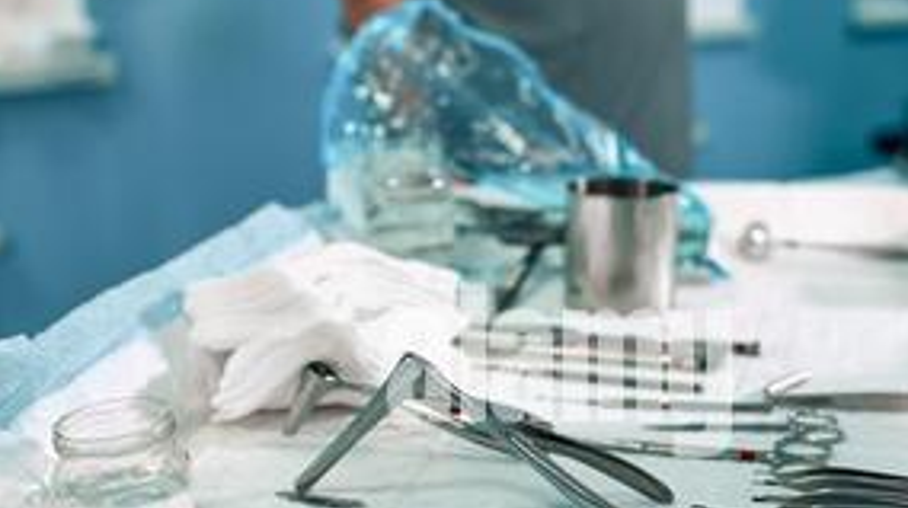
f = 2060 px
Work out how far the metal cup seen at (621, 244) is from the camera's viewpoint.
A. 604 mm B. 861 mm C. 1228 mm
C.
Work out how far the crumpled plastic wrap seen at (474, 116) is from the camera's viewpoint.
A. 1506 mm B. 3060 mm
A.
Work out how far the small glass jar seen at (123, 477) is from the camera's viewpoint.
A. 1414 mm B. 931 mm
B.
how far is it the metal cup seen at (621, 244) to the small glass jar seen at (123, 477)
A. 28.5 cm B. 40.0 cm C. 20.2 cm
B.
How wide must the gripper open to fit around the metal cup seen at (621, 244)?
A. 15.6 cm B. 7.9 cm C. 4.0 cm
B.
